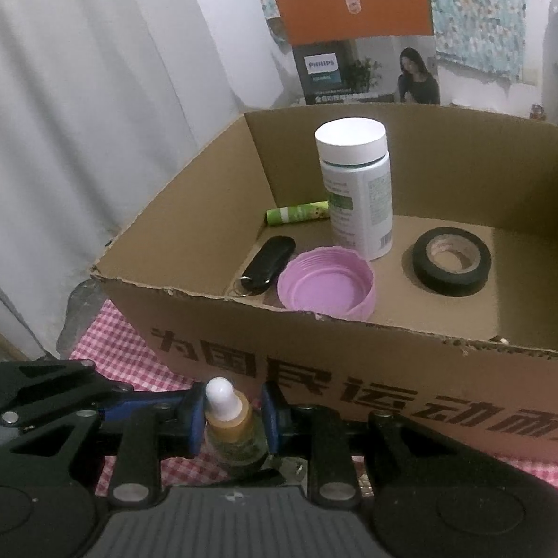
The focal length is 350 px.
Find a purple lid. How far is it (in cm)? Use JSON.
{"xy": [325, 286], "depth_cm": 26.3}
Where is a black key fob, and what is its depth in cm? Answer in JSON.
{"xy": [268, 265], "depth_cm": 29.0}
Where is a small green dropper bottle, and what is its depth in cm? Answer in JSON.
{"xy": [235, 433], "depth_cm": 12.4}
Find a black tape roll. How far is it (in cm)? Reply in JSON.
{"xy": [453, 263], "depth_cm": 23.9}
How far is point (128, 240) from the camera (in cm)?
20.2
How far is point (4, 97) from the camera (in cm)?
74.0
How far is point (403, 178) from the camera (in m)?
0.26
